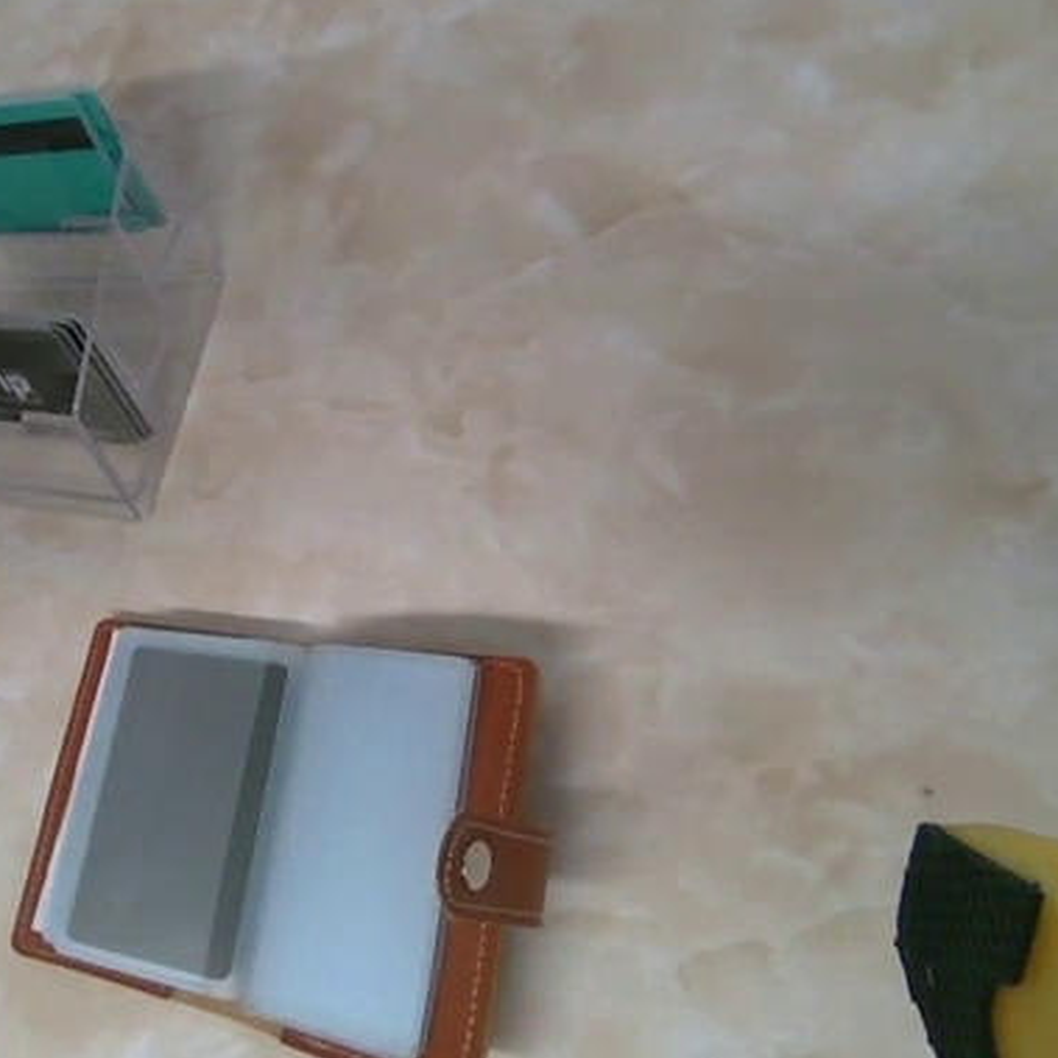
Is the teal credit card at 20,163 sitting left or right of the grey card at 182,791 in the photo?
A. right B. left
B
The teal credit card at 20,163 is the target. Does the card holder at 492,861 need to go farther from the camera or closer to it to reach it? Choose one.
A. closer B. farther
B
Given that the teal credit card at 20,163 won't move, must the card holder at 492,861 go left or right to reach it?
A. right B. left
B
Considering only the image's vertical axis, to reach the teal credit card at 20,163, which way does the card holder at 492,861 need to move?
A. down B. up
B
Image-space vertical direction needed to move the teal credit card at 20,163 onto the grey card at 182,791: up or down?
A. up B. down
B
